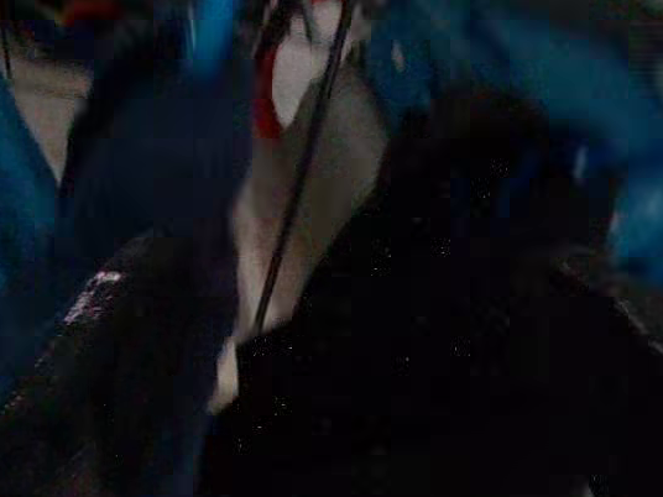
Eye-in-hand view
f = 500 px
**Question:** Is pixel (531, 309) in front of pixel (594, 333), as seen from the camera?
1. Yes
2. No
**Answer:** 2

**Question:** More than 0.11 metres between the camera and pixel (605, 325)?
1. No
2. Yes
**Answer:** 1

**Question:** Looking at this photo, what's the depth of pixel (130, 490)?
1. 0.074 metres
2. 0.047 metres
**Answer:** 1

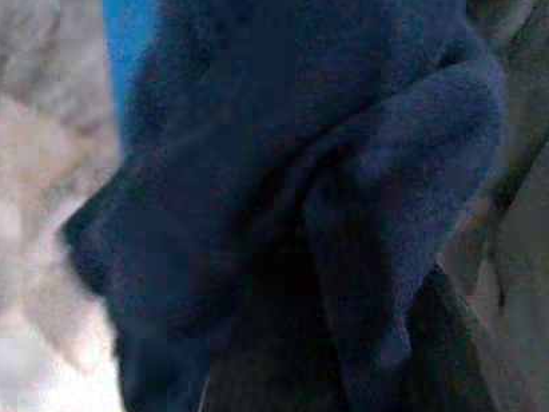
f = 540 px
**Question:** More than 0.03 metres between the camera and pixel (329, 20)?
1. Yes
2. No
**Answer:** 1

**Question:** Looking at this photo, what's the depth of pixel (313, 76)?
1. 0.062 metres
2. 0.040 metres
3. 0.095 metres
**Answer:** 1

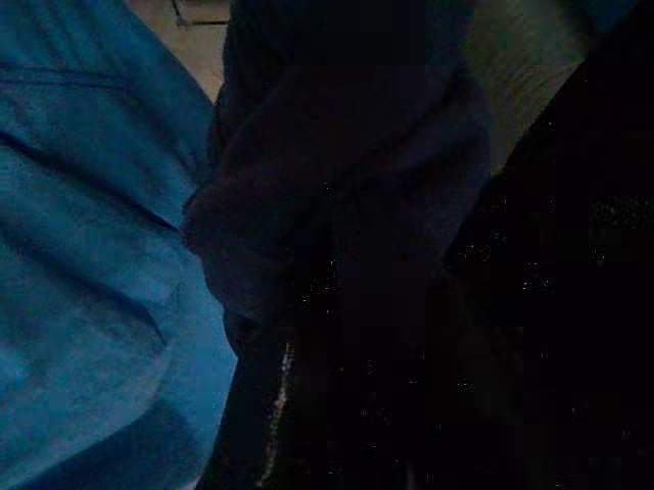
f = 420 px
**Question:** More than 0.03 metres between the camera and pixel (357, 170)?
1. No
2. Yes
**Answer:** 2

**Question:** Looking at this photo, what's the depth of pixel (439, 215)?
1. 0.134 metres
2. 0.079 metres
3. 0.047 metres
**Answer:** 2

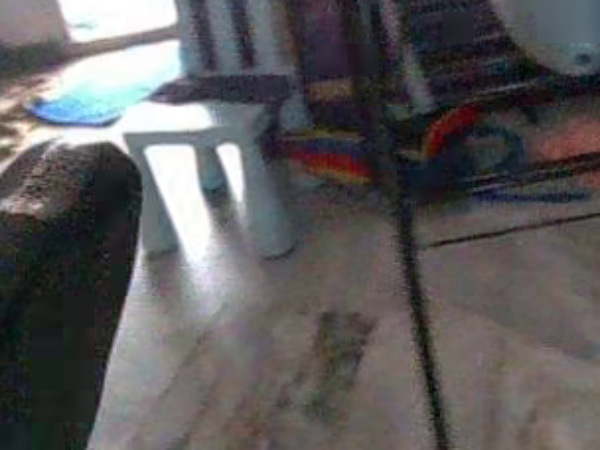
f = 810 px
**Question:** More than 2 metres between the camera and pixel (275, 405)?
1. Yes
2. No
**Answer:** 2

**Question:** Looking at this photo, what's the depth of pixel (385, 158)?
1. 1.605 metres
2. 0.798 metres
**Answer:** 2

